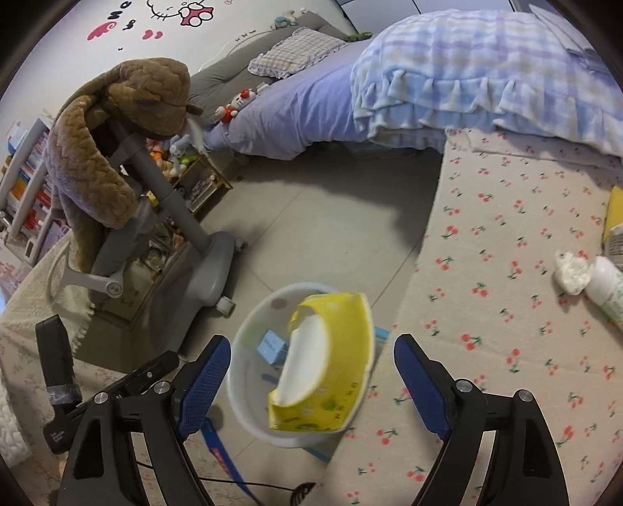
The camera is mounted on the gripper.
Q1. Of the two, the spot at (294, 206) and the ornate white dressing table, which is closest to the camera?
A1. Not in this picture.

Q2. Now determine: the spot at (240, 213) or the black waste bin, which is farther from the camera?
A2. Not in this picture.

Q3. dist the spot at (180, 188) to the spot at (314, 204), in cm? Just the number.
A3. 107.7

